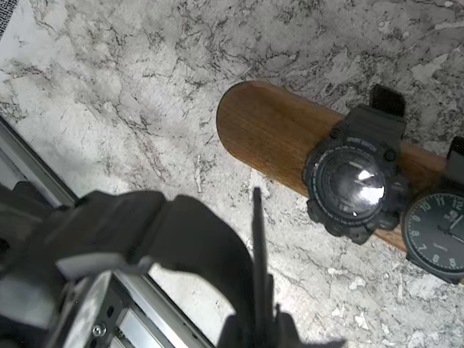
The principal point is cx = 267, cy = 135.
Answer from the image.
With axes x right, y down, z forward, give the vector in metres that goes from the camera to the black round-dialled wristwatch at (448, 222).
(0.091, 0.043, 0.178)
Find the black watch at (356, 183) in the camera frame (x right, y down, z forward) and report its coordinates in metres.
(0.050, 0.027, 0.190)
